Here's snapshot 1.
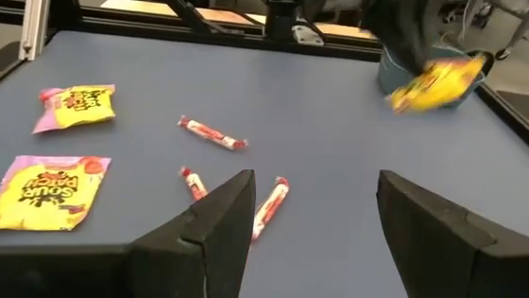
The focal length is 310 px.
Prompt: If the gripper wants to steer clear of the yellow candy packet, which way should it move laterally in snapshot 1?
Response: right

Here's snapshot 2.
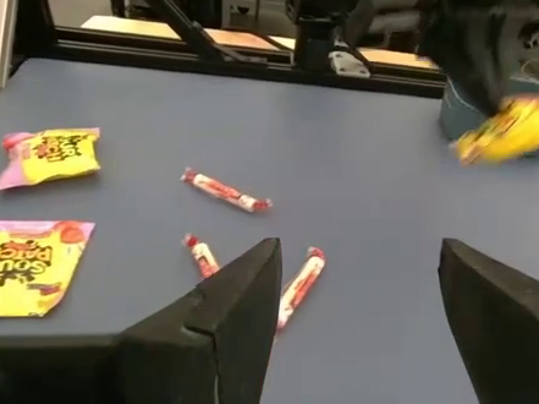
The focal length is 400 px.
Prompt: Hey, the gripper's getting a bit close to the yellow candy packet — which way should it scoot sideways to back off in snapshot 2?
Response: right

